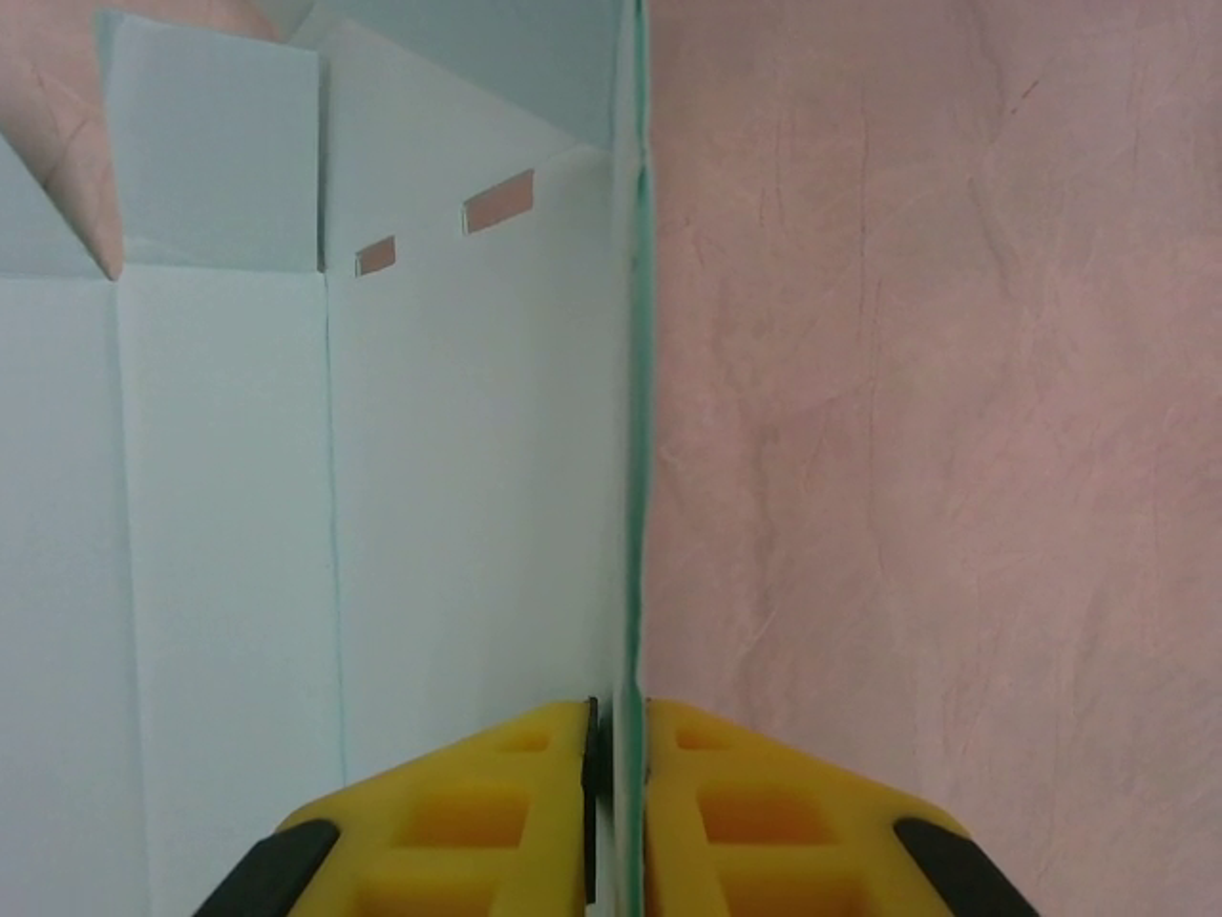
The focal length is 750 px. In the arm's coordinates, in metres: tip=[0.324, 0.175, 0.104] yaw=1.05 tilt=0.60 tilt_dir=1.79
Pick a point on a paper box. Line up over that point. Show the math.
Paper box: at (325, 453)
Going straight down, the gripper lands at: (433, 589)
Error right in the picture ≈ -0.023 m
Error up in the picture ≈ 0.033 m
Picture right, in the arm's axes = (cos(yaw), sin(yaw)) = (cos(1.05), sin(1.05)) = (0.498, 0.867)
Picture up, in the arm's axes = (-sin(yaw), cos(yaw)) = (-0.867, 0.498)
Move = error right × picture right + error up × picture up = -0.023 × (0.498, 0.867) + 0.033 × (-0.867, 0.498) = (-0.040, -0.004) m
New position = tip + move = (0.324, 0.175) + (-0.040, -0.004) = (0.284, 0.171) m
Distance to move = √((-0.040)² + (-0.004)²) = 0.040 m
Lined up before the move (within 0.02 m)? 0.040 ≥ 0.02, so no
